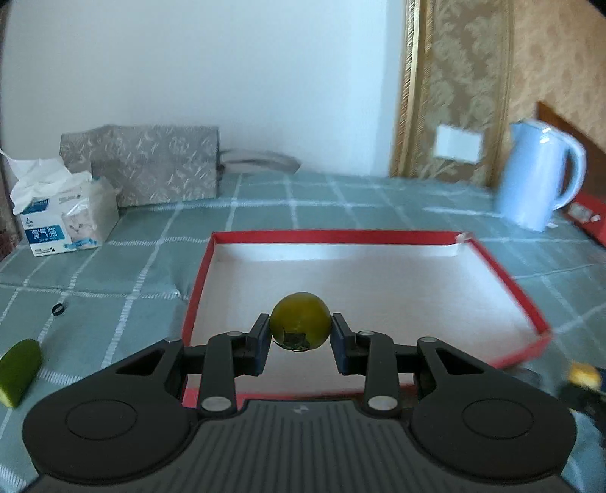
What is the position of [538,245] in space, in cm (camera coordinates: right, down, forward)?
(47.0, -1.5, 41.6)

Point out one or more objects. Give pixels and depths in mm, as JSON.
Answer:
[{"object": "grey paper bag", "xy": [152, 167], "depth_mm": 395}, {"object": "round green-yellow fruit", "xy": [299, 321], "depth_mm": 139}, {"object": "tissue pack", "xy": [61, 216], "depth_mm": 265}, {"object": "shallow red box", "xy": [504, 273], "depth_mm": 263}]

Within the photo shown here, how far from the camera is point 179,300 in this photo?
0.246 meters

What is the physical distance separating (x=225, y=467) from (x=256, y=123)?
0.744 m

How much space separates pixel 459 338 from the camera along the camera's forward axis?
22.6 centimetres

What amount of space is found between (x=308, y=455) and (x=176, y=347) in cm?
6.2

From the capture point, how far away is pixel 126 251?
308 mm

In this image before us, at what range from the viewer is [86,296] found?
0.766ft

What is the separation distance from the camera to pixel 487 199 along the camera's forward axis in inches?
23.25

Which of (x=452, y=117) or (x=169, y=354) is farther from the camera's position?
(x=452, y=117)

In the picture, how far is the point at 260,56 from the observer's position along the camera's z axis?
1.915 feet

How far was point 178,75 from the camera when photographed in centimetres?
56.9

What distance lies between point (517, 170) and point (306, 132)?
1.758ft

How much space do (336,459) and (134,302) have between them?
0.258 meters

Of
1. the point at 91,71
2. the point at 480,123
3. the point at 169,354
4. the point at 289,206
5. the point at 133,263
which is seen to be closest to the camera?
the point at 169,354

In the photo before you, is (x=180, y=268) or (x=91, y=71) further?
(x=91, y=71)

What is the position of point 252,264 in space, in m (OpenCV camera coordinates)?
(-0.053, 0.013, 0.303)

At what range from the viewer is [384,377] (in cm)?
7.2
